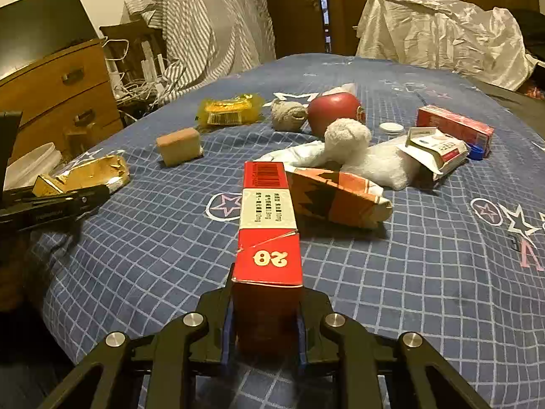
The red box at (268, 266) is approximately 0.9 inches in width.
